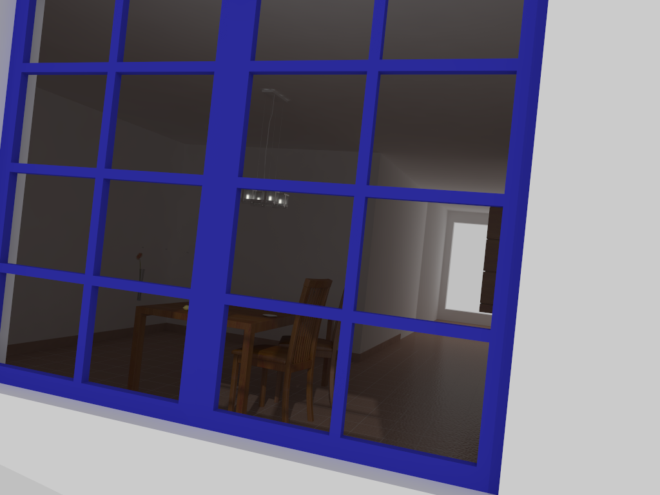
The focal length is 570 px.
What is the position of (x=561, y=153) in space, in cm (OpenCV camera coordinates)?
(52, -21, 129)

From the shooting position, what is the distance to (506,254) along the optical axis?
140 centimetres

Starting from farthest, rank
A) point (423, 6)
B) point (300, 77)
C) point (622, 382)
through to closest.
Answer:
point (300, 77)
point (423, 6)
point (622, 382)

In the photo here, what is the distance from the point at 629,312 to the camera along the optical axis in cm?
123

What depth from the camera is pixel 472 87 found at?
157 inches

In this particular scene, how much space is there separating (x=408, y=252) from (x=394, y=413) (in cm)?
464

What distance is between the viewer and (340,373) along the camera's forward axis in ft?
4.99

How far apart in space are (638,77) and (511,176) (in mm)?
339

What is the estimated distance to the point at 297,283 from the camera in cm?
706

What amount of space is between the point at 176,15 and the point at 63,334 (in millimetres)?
3949

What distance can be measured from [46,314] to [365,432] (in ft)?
11.5

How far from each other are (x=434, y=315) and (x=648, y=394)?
38.1 ft

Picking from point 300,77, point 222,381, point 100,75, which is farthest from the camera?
point 222,381

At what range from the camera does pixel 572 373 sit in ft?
4.15

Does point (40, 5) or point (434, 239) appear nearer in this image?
point (40, 5)

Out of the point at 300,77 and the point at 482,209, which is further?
the point at 482,209

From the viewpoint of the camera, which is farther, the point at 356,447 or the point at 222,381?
the point at 222,381

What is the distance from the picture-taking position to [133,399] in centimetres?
172

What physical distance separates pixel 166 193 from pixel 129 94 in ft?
7.48

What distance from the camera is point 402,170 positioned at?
795cm

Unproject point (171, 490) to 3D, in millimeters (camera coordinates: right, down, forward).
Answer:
(-437, 669, 1572)

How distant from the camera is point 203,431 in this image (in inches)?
63.8

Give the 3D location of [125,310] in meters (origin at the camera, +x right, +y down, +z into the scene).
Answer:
(-2.44, 0.76, 6.81)
